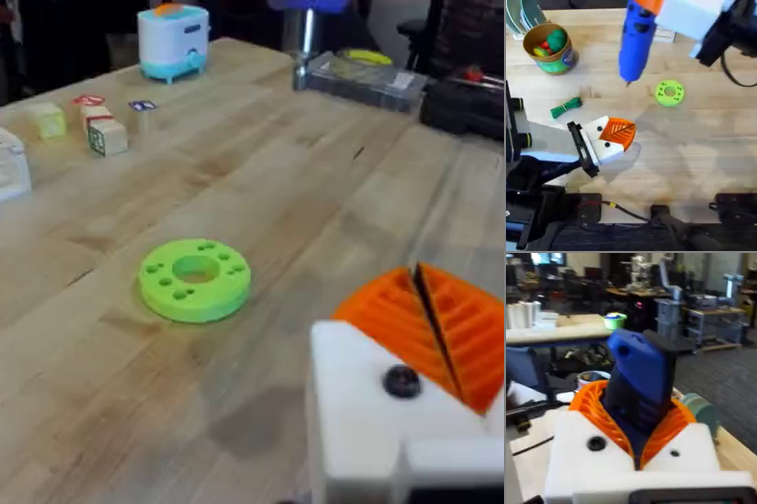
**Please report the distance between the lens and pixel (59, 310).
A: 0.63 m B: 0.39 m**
B

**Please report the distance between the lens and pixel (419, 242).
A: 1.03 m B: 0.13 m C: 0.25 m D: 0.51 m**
D

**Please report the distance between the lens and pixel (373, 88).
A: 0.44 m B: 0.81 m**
B

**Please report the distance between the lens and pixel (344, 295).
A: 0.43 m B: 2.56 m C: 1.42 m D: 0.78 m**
A

